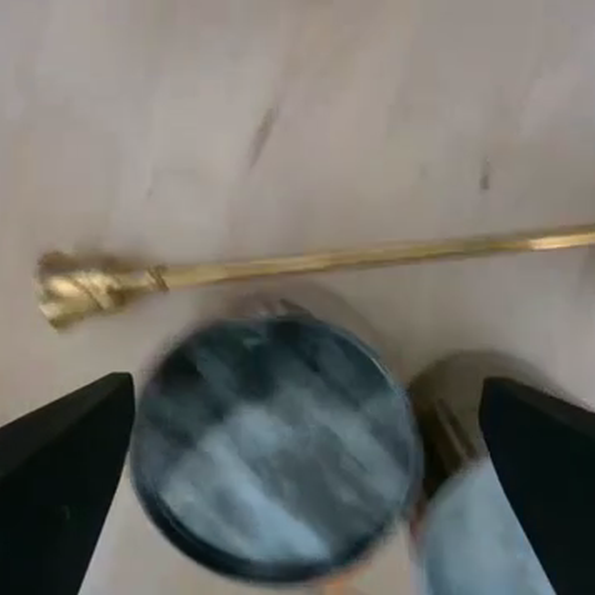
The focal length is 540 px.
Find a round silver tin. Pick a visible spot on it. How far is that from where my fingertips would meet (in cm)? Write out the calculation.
Where the fingertips would meet: at (304, 398), depth ≈ 11.0 cm
Round silver tin: at (275, 447), depth ≈ 14.6 cm
Forward = object depth − fingertip depth = 14.6 − 11.0 = 3.6 cm
Right of the fingertips ≈ -0.4 cm
Down from the fingertips ≈ 2.0 cm
Total distance = √(forward² + right² + down²) = √(3.6² + (-0.4)² + 2.0²) = 4.1 cm
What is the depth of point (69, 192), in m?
0.227
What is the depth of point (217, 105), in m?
0.215
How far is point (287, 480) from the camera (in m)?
0.147
